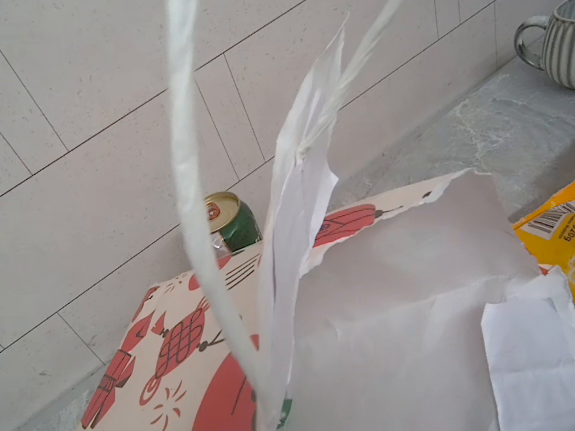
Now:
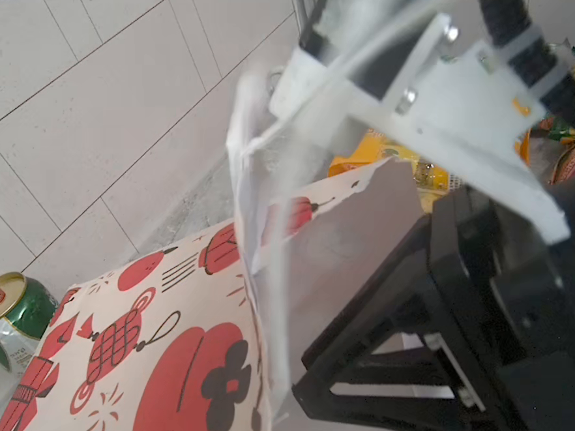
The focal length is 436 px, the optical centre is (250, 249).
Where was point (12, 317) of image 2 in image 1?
[224, 234]
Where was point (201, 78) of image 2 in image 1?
[436, 21]
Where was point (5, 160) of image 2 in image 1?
[235, 82]
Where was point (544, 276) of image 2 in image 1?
moved
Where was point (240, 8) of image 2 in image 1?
out of view
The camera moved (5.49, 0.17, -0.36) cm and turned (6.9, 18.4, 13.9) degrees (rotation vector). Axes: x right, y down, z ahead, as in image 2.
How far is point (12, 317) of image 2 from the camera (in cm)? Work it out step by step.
In image 1: (224, 234)
Lens distortion: small
Corrected for the turn = (224, 234) rotated by (-6.9, -18.4, -13.9) degrees = (80, 313)
Shift in x = 80 - 12 = 68 px
Pixels from centre = 80 - 250 = -170 px
Depth = (focal length * move right - pixels from centre * move ahead) / shift = (436 * 5.49 - (-170) * (-0.36)) / 68 = (2393.64 - 61.2) / 68 = 2332.44 / 68 = 34.3 cm
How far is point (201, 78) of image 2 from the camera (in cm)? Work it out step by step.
In image 1: (436, 21)
Lens distortion: small, but non-square pixels can throw off triangulation
Estimated depth ~ 61.9 cm
